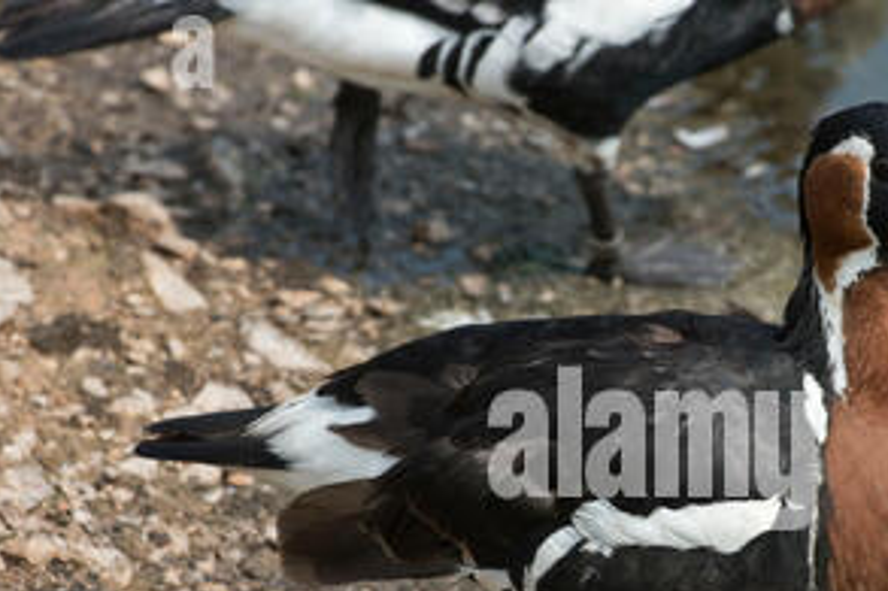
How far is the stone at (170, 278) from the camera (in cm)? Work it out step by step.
Edges: (143, 252), (202, 310)
Actual size ≈ 27.6 cm
Size in pixels = √((202 − 143)² + (310 − 252)²) = 83 px
Focal length ≈ 1860 px
Distance = focal length × actual size ÷ size in pixels = 1860 × 27.6 ÷ 83 = 618.5 cm
